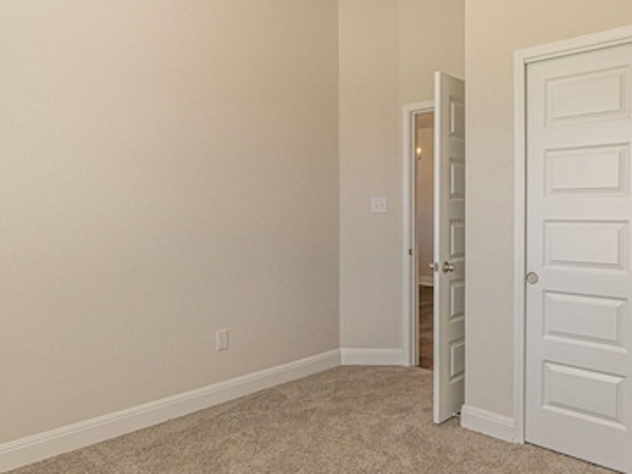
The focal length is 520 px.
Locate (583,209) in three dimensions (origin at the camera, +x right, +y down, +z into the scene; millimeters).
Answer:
(1340, -138, 2484)

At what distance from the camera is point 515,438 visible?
9.07 ft

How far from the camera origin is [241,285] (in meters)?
3.64

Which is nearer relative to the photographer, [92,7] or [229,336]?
[92,7]

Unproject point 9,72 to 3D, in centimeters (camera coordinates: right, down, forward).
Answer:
(-149, -81, 261)

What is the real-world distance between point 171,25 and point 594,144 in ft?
8.27

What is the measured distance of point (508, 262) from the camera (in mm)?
2778

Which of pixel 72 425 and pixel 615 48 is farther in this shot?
pixel 72 425

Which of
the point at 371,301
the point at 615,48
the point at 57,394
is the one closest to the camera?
the point at 615,48

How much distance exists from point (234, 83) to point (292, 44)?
0.66 m

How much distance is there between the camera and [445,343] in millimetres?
3084

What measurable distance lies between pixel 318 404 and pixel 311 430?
0.41 metres

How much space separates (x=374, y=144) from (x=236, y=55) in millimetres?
1325

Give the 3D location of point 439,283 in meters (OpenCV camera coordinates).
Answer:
(0.74, 0.27, 3.04)

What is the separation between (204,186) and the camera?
3405mm

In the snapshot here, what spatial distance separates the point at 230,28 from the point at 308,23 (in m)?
0.75

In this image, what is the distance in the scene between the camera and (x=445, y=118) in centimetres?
300

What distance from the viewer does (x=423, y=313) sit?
6317 millimetres

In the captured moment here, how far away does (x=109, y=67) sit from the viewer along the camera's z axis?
9.64ft

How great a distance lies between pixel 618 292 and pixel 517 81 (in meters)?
1.18

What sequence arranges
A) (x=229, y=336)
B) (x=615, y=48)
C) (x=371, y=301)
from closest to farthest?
1. (x=615, y=48)
2. (x=229, y=336)
3. (x=371, y=301)

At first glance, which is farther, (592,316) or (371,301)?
(371,301)

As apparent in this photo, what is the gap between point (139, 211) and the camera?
3.10 m
